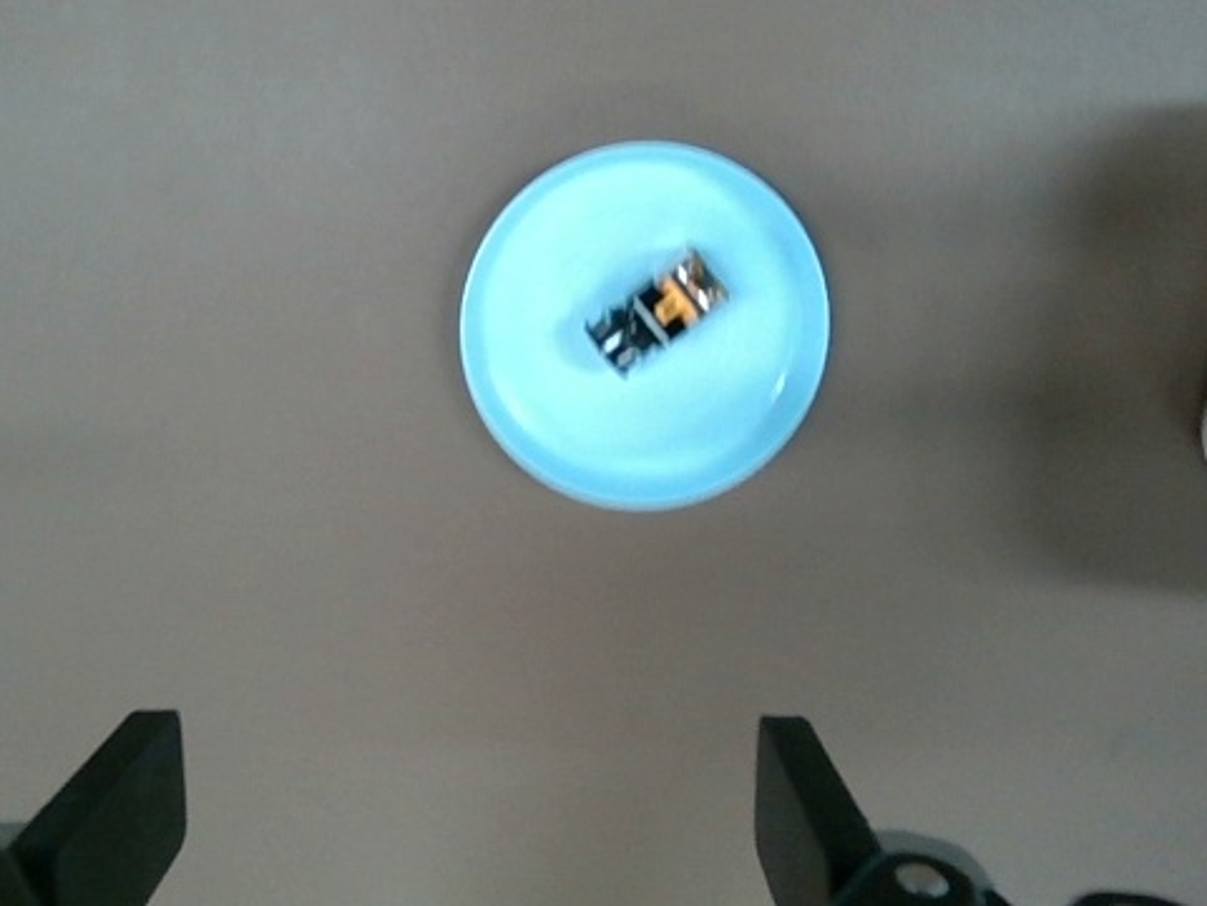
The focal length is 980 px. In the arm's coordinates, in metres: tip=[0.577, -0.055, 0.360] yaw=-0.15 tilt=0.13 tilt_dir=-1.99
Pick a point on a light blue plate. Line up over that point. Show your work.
Light blue plate: at (574, 429)
Going straight down, the gripper lands at: (534, 377)
Offset right in the image ~ 0.021 m
Offset up in the image ~ -0.028 m
Image right, in the arm's axes = (cos(yaw), sin(yaw)) = (cos(-0.15), sin(-0.15)) = (0.989, -0.149)
Image up, in the arm's axes = (-sin(yaw), cos(yaw)) = (0.149, 0.989)
Move = offset right * image right + offset up * image up = 0.021 * (0.989, -0.149) + (-0.028) * (0.149, 0.989) = (0.017, -0.031) m
Target = tip + move = (0.577, -0.055) + (0.017, -0.031) = (0.594, -0.086) m
Length of the move = sqrt(0.017**2 + (-0.031)**2) = 0.035 m
Lined up already (within 0.02 m)? 0.035 >= 0.02, so no
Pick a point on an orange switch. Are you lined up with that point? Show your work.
Orange switch: at (657, 313)
Going straight down, the gripper lands at: (534, 377)
Offset right in the image ~ 0.062 m
Offset up in the image ~ 0.037 m
Image right, in the arm's axes = (cos(yaw), sin(yaw)) = (cos(-0.15), sin(-0.15)) = (0.989, -0.149)
Image up, in the arm's axes = (-sin(yaw), cos(yaw)) = (0.149, 0.989)
Move = offset right * image right + offset up * image up = 0.062 * (0.989, -0.149) + 0.037 * (0.149, 0.989) = (0.067, 0.027) m
Target = tip + move = (0.577, -0.055) + (0.067, 0.027) = (0.644, -0.028) m
Length of the move = sqrt(0.067**2 + 0.027**2) = 0.072 m
Lined up (within 0.02 m)? 0.072 >= 0.02, so no
